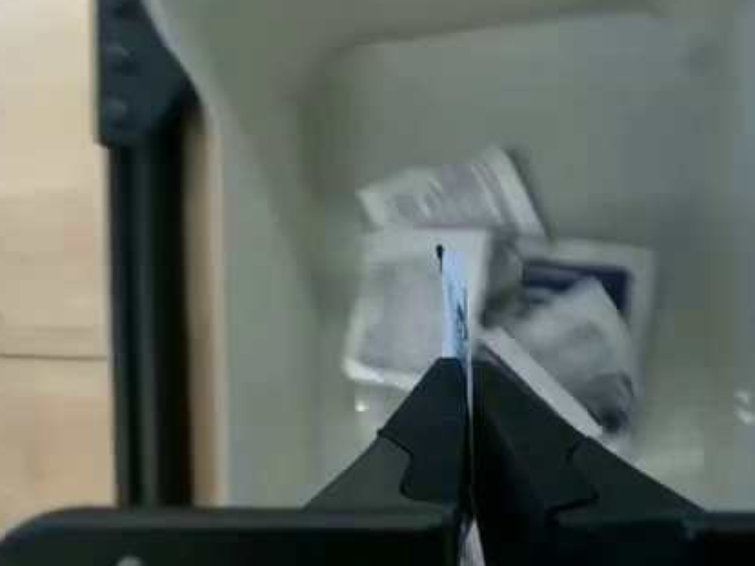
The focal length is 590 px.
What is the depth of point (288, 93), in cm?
19.1
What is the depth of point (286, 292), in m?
0.190
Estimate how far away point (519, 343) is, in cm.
18.1
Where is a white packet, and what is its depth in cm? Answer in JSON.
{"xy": [468, 195], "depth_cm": 19.2}
